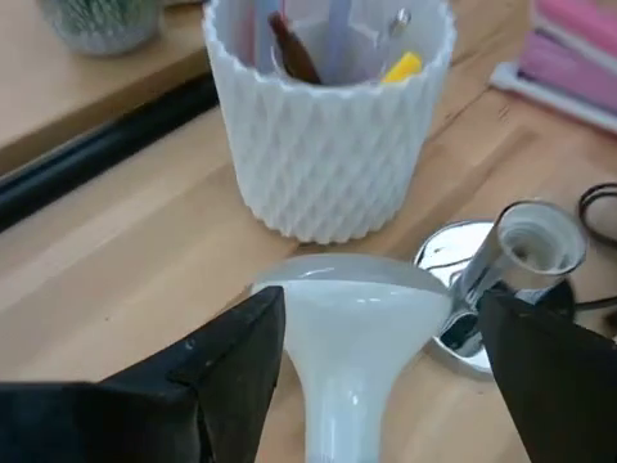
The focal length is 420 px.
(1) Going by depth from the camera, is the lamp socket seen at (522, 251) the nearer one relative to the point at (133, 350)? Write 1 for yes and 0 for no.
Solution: 1
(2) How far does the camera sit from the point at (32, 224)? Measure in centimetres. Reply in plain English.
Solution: The camera is separated from the point at (32, 224) by 28.1 cm.
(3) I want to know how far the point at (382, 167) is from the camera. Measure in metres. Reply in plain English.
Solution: Relative to the camera, the point at (382, 167) sits at a depth of 0.210 m.
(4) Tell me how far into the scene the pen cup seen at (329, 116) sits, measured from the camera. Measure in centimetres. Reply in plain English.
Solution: The z-distance from the camera to the pen cup seen at (329, 116) is 17.3 cm.
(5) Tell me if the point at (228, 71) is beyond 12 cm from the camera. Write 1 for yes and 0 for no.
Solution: 1
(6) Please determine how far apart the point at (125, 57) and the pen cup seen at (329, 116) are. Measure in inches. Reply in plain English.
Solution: Straight-line distance, the point at (125, 57) to the pen cup seen at (329, 116): 11.4 in.
